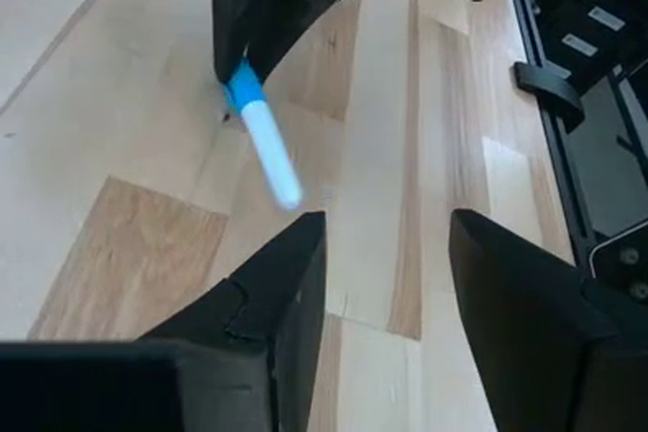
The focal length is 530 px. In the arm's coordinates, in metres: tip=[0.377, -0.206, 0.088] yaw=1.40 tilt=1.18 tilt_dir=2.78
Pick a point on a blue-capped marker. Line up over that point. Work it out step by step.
Blue-capped marker: at (245, 92)
Going straight down, the gripper lands at: (253, 390)
Gap right in the picture ≈ -0.025 m
Gap up in the picture ≈ 0.116 m
Picture right, in the arm's axes = (cos(yaw), sin(yaw)) = (cos(1.40), sin(1.40)) = (0.170, 0.985)
Picture up, in the arm's axes = (-sin(yaw), cos(yaw)) = (-0.985, 0.170)
Move = gap right · picture right + gap up · picture up = -0.025 · (0.170, 0.985) + 0.116 · (-0.985, 0.170) = (-0.119, -0.005) m
Target = tip + move = (0.377, -0.206) + (-0.119, -0.005) = (0.258, -0.211) m
Length of the move = √((-0.119)² + (-0.005)²) = 0.119 m
Already lined up (within 0.02 m)? 0.119 ≥ 0.02, so no
